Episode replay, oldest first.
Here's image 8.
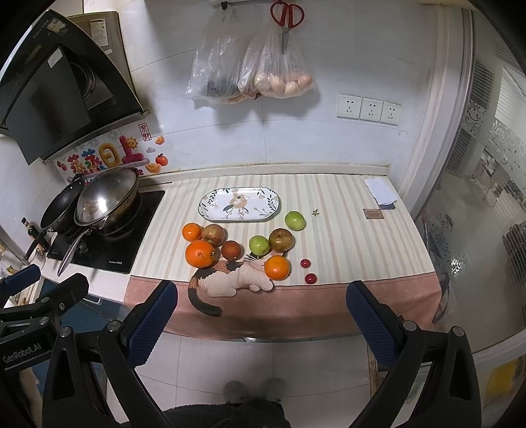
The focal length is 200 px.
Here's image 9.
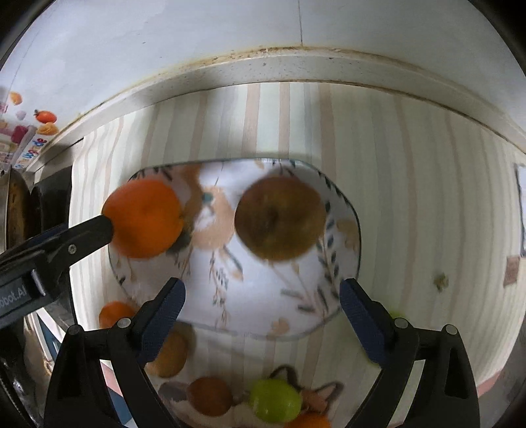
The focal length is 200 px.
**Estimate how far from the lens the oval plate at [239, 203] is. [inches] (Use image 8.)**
27.9 in

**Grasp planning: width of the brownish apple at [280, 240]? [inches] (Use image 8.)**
2.8 in

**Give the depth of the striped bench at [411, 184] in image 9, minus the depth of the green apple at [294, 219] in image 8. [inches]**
-17.0 in

